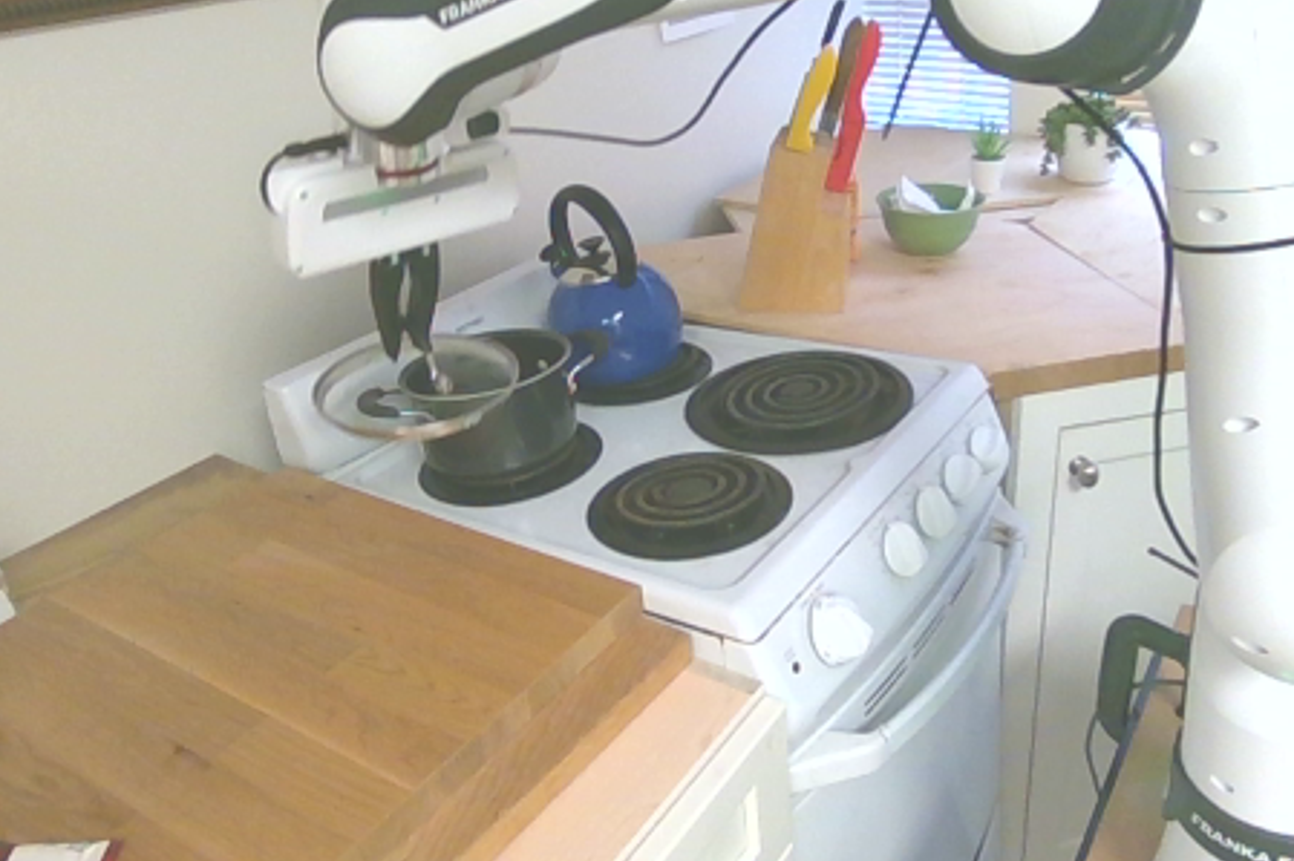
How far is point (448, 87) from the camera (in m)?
0.676
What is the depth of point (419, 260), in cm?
90.9
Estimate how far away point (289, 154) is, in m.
0.809
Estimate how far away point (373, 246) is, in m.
0.868
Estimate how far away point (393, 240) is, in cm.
87.7
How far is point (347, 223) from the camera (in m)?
0.846
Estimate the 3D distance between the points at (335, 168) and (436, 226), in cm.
9.6
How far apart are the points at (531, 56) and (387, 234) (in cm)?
26.8
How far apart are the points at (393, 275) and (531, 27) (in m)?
0.313
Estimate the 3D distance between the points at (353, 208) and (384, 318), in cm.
11.0
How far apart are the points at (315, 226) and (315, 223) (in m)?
0.002
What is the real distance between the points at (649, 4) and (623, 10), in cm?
1.4
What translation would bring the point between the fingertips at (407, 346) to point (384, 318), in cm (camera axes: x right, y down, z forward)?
-1.3, -2.3, -2.4
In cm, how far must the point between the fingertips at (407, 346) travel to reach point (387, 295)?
6.2
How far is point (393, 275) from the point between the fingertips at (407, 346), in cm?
7.5
